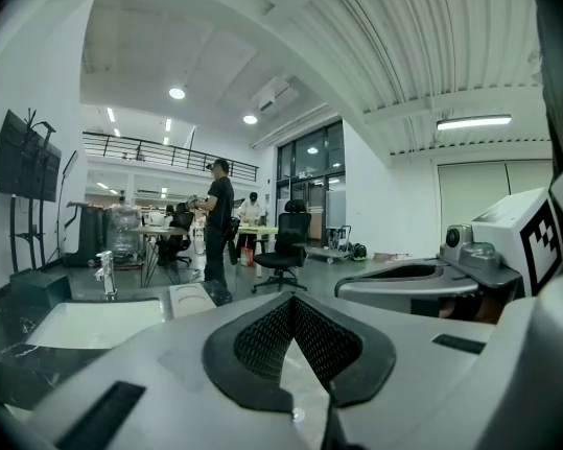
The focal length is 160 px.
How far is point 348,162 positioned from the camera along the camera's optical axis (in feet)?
12.587

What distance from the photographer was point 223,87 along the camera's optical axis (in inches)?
153.98

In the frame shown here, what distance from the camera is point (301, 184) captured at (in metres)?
5.552

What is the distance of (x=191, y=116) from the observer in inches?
184.36

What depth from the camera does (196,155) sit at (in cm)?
529.8

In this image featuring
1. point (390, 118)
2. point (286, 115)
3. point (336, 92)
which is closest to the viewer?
point (336, 92)

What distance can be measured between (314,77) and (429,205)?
10.825 feet

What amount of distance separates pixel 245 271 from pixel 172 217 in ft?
4.968

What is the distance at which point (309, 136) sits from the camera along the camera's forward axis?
17.047ft

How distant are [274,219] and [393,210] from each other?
427.7 cm

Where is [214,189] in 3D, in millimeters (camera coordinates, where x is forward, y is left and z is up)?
(1626, 729, 380)

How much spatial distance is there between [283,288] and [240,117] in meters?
6.405

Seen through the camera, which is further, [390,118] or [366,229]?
[366,229]

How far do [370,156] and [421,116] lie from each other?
6.151 feet

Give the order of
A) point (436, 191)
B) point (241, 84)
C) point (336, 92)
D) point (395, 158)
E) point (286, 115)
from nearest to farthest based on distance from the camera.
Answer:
1. point (336, 92)
2. point (436, 191)
3. point (395, 158)
4. point (241, 84)
5. point (286, 115)

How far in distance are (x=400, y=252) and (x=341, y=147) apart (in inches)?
135.90

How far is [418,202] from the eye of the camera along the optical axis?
270.5 centimetres

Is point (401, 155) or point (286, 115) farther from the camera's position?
point (286, 115)

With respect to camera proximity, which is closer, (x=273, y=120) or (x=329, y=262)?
(x=329, y=262)

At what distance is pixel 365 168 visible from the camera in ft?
11.584

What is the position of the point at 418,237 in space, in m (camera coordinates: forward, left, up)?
(2.732, -2.944, -0.311)

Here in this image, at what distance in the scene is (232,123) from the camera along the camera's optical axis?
5.526 metres

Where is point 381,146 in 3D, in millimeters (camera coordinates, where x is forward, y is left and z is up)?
(2456, -1894, 1481)
